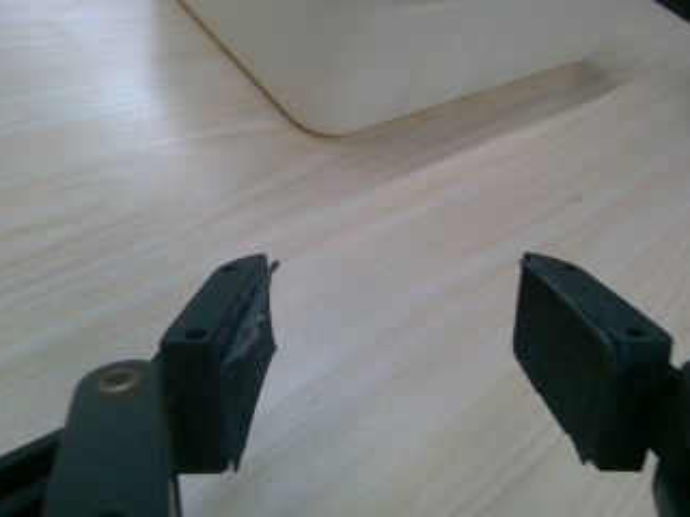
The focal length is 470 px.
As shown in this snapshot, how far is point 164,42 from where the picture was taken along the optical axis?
0.804ft

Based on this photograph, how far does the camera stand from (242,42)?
0.230m

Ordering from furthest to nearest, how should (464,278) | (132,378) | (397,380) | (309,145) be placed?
1. (309,145)
2. (464,278)
3. (397,380)
4. (132,378)

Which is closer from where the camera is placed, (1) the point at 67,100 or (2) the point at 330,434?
(2) the point at 330,434

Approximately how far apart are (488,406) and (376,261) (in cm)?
7.0

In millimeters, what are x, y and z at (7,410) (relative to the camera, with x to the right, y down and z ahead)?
(-95, 43, 132)

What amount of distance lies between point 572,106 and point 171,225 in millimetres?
273

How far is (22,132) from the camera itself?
0.189 meters

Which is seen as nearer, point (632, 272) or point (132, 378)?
point (132, 378)

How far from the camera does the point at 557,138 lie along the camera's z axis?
28.5cm

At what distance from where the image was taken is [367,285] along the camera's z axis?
186 millimetres

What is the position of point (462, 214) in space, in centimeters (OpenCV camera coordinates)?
(5.6, -2.1, 22.4)

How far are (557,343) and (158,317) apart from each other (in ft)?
0.412

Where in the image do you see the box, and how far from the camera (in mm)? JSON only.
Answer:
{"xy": [399, 54], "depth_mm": 203}

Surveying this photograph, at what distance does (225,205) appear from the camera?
0.192 metres

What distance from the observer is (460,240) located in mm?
213

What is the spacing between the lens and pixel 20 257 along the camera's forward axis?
158 mm
